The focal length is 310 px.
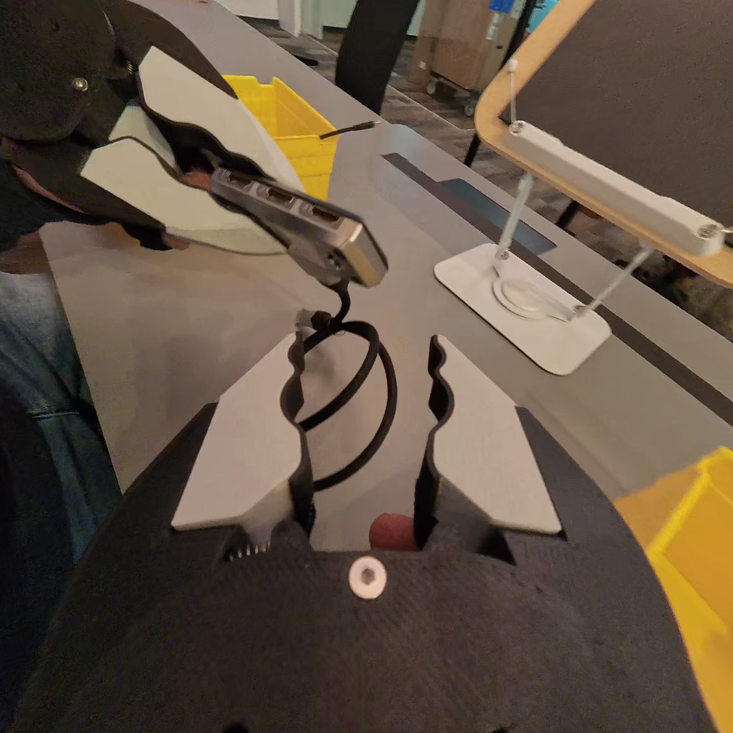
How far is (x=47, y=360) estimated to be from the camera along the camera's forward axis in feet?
1.003

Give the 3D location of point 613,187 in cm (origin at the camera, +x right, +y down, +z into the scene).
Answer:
(21.6, -15.6, 26.9)

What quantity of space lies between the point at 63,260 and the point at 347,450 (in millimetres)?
377

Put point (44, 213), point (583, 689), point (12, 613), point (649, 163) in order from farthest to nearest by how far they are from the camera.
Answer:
point (649, 163) → point (44, 213) → point (12, 613) → point (583, 689)

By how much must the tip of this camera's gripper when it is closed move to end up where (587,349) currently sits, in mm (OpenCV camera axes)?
(289, -8, 250)

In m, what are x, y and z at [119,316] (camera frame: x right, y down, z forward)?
(-0.251, -0.051, 0.312)

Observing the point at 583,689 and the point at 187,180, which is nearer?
the point at 583,689

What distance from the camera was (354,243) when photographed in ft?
0.425

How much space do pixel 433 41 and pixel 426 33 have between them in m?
0.164

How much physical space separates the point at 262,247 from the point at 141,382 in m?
0.202

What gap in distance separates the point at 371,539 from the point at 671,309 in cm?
60.1

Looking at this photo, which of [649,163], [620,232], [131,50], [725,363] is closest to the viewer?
[131,50]

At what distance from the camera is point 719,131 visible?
25.4cm

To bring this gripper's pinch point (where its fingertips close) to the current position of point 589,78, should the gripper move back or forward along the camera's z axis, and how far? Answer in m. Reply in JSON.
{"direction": "forward", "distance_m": 0.145}

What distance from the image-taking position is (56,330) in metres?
0.319

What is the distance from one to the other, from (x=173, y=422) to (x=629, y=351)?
551 millimetres

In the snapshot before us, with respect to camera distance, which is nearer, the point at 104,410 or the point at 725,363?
the point at 104,410

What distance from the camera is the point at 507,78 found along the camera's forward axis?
0.338 meters

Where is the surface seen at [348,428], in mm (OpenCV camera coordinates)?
(-17, 58, 285)

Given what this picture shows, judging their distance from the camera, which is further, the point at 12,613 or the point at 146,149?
the point at 12,613

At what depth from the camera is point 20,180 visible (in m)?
0.198

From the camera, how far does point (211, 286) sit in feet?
1.168

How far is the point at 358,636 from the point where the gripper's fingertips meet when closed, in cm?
12.1

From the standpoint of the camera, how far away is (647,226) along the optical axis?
0.880 ft

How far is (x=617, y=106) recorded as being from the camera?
0.285m

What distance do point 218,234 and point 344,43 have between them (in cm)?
154.0

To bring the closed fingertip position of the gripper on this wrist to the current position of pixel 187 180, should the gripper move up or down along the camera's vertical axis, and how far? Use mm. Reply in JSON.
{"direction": "up", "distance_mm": 100}
